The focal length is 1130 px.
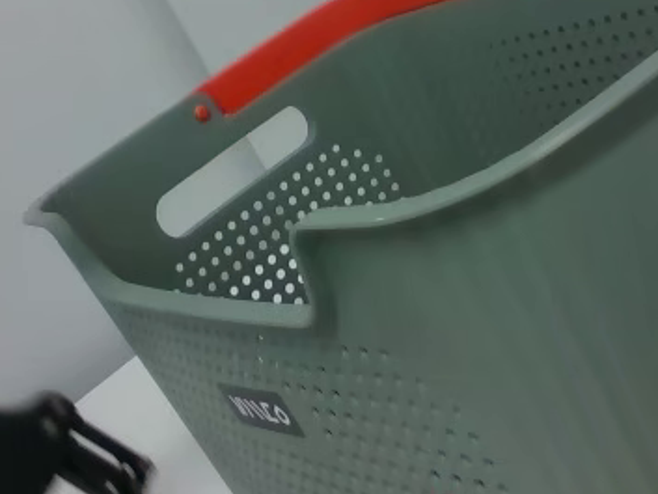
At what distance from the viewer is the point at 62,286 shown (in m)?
0.873

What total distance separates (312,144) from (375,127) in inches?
1.51

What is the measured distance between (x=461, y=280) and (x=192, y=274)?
313 mm

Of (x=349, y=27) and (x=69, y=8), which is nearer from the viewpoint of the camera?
(x=349, y=27)

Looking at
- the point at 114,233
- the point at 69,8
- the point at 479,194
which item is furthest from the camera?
the point at 69,8

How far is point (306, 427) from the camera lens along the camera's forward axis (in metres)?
0.418

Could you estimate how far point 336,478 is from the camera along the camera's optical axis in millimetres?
429

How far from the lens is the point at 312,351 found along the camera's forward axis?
0.370 metres

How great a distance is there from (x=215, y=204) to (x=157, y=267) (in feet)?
1.055

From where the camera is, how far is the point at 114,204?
56.3 centimetres

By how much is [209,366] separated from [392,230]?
0.598 feet

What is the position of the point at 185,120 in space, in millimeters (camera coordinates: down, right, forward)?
(-66, -75, 585)

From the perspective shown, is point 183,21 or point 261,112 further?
point 183,21

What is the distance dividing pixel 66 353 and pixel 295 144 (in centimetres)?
24.1

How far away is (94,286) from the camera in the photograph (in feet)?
1.606

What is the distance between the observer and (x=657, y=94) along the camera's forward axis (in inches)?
11.35

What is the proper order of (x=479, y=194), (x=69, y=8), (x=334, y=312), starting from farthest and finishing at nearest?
(x=69, y=8) → (x=334, y=312) → (x=479, y=194)

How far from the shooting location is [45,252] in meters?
0.864

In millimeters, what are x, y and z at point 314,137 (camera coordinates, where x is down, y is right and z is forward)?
(-61, -8, 621)

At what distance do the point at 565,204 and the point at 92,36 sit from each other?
629 mm

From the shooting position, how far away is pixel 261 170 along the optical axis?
0.910m

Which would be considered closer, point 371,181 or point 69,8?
point 371,181

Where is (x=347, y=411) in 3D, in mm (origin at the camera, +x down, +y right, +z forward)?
(55, 6, 382)
